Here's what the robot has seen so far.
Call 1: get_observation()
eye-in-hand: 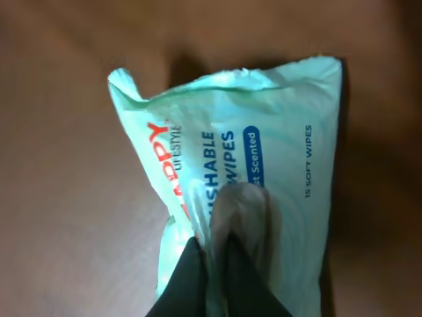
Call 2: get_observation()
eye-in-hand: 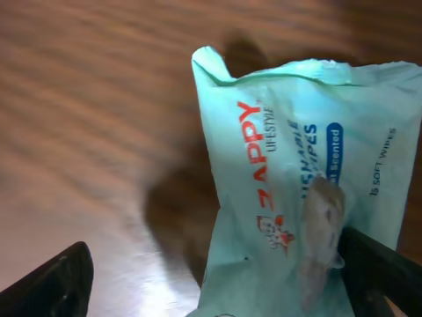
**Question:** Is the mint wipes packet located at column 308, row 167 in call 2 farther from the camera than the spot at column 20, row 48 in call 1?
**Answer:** no

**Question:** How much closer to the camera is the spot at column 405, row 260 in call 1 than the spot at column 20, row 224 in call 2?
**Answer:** 1.2 in

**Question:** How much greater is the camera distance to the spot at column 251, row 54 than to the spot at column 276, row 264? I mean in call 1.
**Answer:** 0.8 in

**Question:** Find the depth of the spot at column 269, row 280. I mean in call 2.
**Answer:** 3.8 in

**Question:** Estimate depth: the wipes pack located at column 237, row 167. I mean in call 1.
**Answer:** 3.5 in

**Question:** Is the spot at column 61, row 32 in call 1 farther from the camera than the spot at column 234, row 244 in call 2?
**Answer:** yes

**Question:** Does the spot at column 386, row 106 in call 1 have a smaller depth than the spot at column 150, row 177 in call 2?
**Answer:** yes

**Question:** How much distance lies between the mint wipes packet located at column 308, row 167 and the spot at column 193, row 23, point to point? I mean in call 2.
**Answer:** 3.0 in

